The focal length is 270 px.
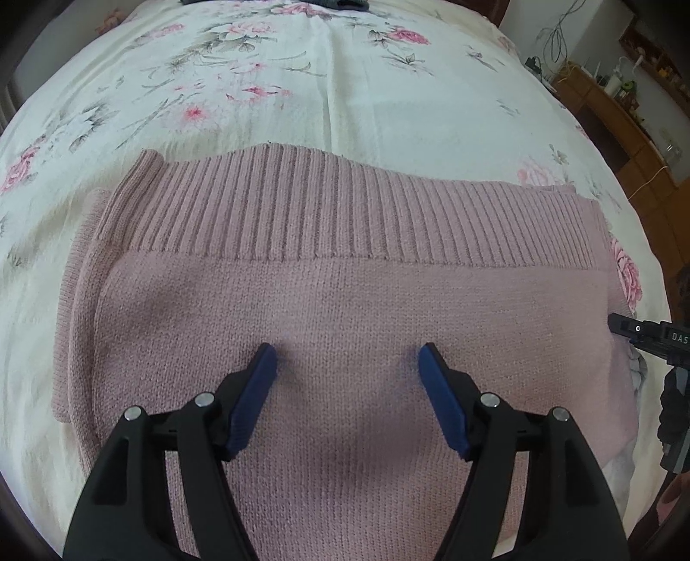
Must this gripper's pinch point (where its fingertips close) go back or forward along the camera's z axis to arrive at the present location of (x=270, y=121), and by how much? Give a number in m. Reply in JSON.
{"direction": "forward", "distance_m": 0.049}

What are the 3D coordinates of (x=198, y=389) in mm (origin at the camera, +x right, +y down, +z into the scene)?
(-65, 47, 95)

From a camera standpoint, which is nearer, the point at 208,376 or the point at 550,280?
the point at 208,376

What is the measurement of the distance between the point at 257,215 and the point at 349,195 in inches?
2.05

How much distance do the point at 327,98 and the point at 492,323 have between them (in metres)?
0.235

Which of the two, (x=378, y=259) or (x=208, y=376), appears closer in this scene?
(x=208, y=376)

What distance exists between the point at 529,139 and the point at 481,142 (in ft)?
0.354

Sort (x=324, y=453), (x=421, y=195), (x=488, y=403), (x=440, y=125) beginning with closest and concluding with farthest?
(x=488, y=403)
(x=324, y=453)
(x=421, y=195)
(x=440, y=125)

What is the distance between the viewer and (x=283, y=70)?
0.219m

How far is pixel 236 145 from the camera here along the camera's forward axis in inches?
6.46

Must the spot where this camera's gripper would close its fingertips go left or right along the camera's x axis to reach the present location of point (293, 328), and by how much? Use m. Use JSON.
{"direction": "left", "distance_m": 0.023}

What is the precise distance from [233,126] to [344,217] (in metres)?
0.131

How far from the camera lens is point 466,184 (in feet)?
0.552

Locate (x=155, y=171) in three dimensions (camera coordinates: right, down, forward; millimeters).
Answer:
(-126, -73, 129)

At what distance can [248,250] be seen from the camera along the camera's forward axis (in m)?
0.123

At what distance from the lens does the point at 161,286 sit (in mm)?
106

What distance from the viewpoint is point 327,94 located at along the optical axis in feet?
0.691

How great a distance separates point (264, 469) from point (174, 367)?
2.37 inches

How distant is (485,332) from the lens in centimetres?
12.3

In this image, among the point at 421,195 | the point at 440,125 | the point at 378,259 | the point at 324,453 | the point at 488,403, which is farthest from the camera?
the point at 440,125

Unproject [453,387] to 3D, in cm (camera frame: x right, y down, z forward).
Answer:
(3.7, 3.7, 8.1)

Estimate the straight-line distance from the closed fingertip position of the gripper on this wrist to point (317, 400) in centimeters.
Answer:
3.3

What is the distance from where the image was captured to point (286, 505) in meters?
0.082

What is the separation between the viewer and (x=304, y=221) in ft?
0.438

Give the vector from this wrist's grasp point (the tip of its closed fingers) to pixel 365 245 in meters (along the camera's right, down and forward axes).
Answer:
(0.009, -0.053, 0.002)

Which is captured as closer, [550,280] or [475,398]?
[475,398]

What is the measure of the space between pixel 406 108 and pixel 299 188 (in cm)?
17.9
